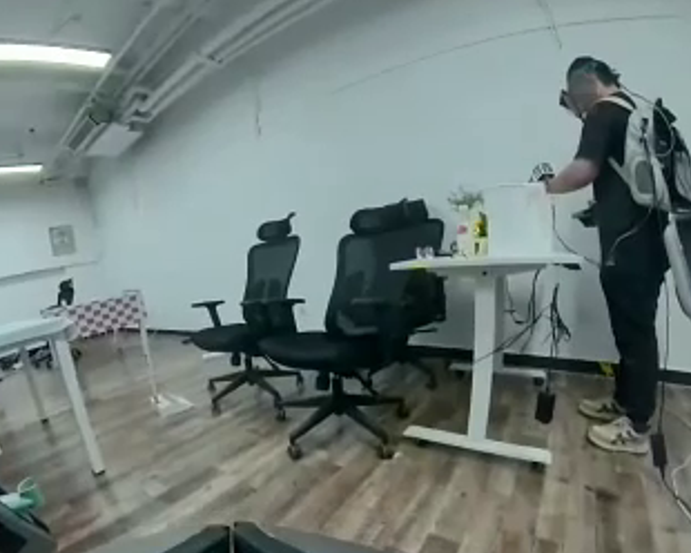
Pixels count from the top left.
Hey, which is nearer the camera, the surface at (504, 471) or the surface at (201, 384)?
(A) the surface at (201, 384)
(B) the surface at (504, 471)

(B)

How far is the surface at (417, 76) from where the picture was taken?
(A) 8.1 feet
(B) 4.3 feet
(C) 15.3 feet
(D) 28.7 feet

(A)

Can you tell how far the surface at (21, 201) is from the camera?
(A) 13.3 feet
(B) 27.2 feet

(A)

